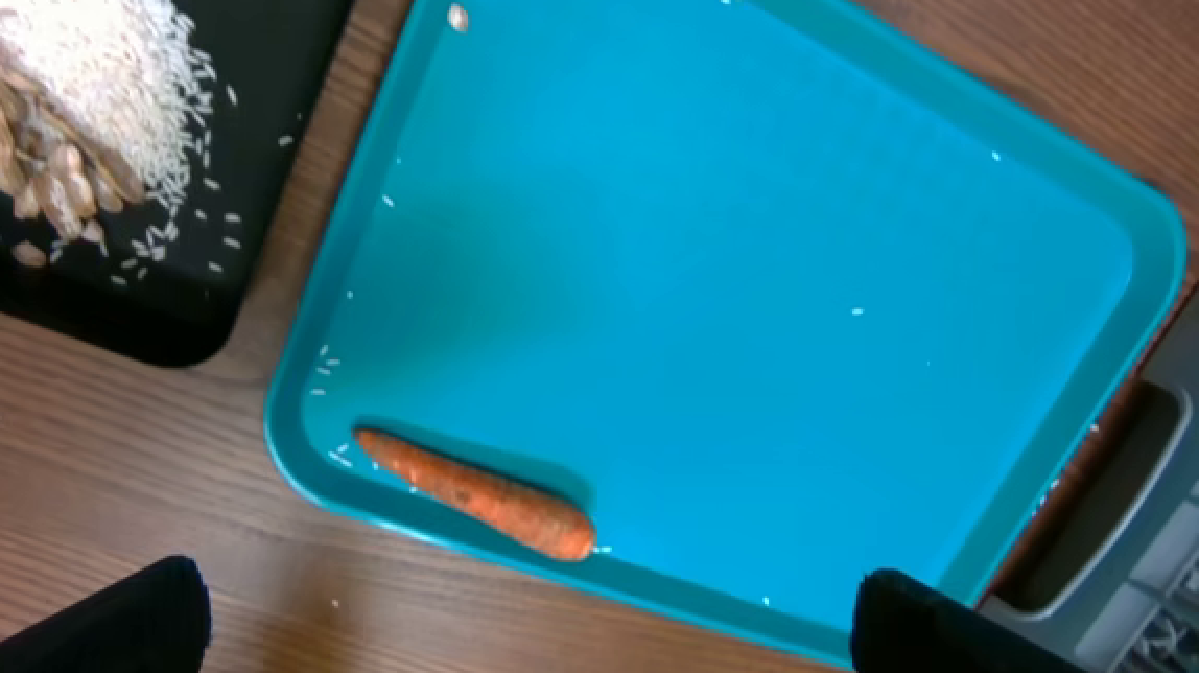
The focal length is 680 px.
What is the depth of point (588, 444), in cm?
34.6
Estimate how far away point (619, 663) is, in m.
0.40
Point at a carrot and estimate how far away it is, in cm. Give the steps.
Location: (523, 511)
Edges: (359, 430), (592, 547)
Span in the image = sqrt((592 - 359)**2 + (547 - 430)**2) = 261 px
Real span ~ 12.6 cm
Distance = focal length * real span / span in the image = 680 * 12.6 / 261 = 32.8 cm
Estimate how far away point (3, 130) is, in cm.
25.3
